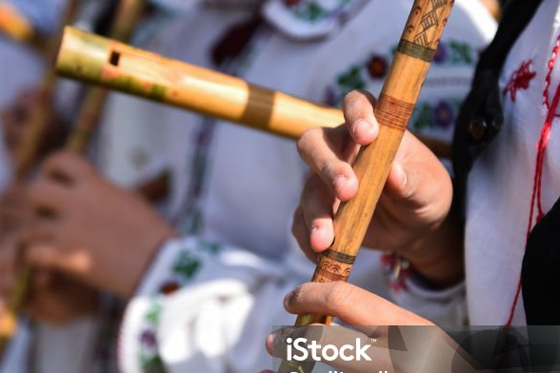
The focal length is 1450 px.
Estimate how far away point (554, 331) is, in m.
0.595
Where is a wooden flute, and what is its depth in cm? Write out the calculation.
Location: (192, 88)
Opposite edges: (58, 53), (448, 156)
Span in the image = sqrt((448 - 58)^2 + (156 - 53)^2) = 403 px
Physical span: about 17.4 cm
Distance from the camera = focal length * physical span / span in the image = 1450 * 17.4 / 403 = 62.6 cm
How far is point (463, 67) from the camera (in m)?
0.711
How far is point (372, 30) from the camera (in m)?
0.726
